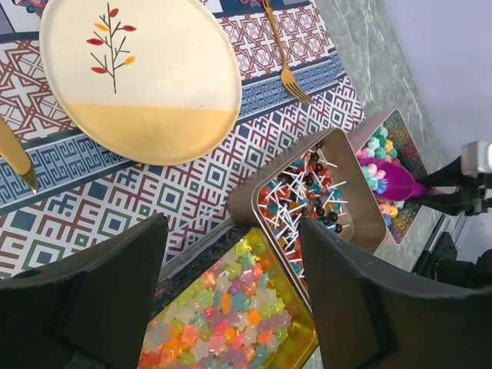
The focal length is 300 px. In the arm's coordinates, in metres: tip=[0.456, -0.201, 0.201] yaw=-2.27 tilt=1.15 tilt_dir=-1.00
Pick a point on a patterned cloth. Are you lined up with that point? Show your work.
Patterned cloth: pixel (193, 193)
Going straight down, the gripper lands at: (141, 229)
Gap right in the image: about 0.055 m
Gap up in the image: about 0.042 m
Image right, in the arm's axes = (cos(yaw), sin(yaw)) = (cos(-2.27), sin(-2.27)) = (-0.644, -0.765)
Image up, in the arm's axes = (-sin(yaw), cos(yaw)) = (0.765, -0.644)
Move = gap right * image right + gap up * image up = 0.055 * (-0.644, -0.765) + 0.042 * (0.765, -0.644) = (-0.003, -0.069) m
Goal = tip + move = (0.456, -0.201) + (-0.003, -0.069) = (0.453, -0.270) m
Distance to move = sqrt((-0.003)^2 + (-0.069)^2) = 0.069 m
Lined up (within 0.02 m)? 0.069 >= 0.02, so no
